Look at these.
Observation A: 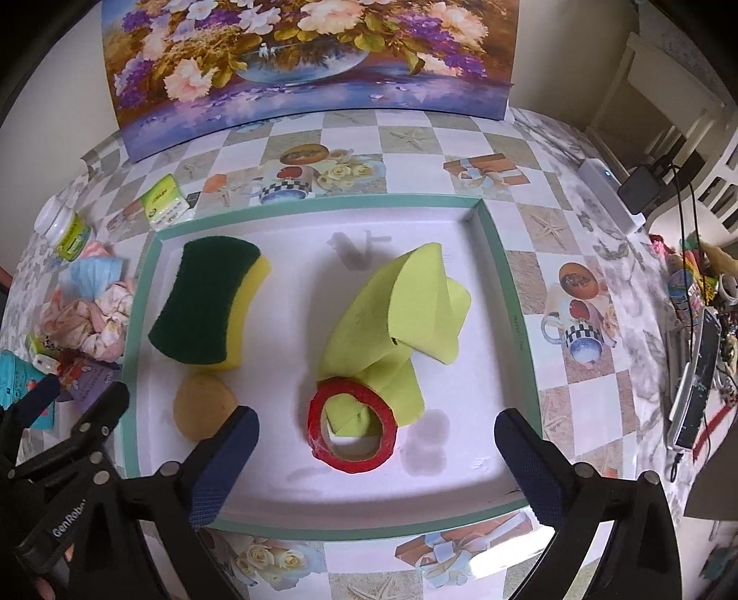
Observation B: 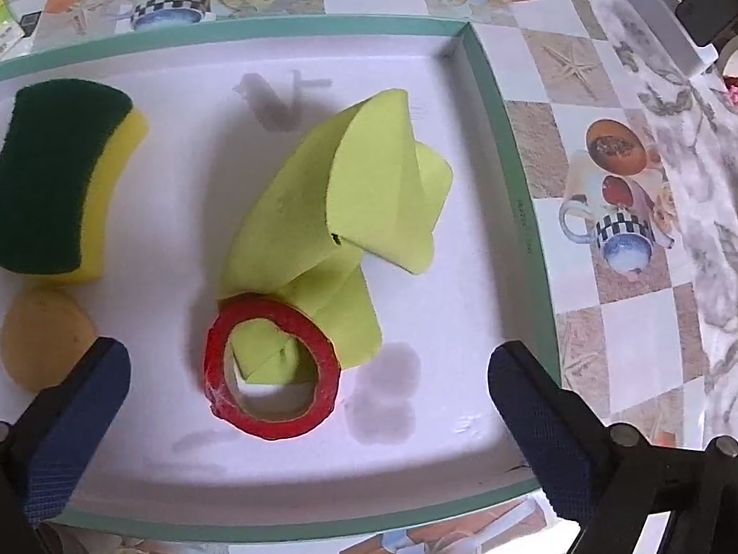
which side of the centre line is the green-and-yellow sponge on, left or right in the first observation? Left.
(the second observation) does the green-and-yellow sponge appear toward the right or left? Left.
